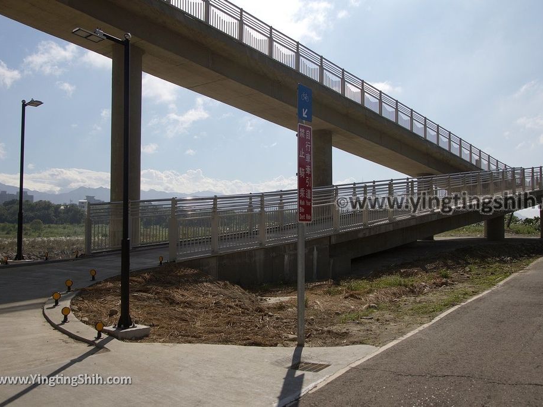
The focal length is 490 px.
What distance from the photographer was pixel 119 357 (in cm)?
644

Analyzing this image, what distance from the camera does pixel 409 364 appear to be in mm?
6310

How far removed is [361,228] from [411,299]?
6.22m

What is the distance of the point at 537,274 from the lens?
46.5ft

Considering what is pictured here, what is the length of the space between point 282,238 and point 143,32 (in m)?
9.65

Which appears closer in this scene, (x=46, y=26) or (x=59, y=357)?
(x=59, y=357)

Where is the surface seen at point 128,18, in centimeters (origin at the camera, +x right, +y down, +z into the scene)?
(-519, -675, 1808)

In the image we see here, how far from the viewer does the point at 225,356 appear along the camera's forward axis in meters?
6.83

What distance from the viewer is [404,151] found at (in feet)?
107

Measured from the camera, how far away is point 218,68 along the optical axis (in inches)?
838

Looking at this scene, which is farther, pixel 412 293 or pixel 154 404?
pixel 412 293

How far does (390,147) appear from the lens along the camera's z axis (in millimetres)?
31542

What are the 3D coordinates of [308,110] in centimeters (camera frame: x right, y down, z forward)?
(60, -151, 798)

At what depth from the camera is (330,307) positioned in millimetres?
10714

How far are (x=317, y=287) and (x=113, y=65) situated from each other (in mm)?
11803

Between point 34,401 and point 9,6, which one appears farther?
point 9,6

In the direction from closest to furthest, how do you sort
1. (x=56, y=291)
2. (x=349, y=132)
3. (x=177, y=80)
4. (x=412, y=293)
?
(x=56, y=291) < (x=412, y=293) < (x=177, y=80) < (x=349, y=132)

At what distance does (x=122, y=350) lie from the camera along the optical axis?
677 centimetres

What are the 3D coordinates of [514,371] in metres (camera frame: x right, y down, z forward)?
(2.92, 2.02, 5.86)

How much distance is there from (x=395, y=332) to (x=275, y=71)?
16938 mm

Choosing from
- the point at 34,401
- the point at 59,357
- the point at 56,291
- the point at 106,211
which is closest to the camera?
the point at 34,401

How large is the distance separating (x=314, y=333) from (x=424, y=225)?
44.3 ft

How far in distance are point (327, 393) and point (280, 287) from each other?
8.26m
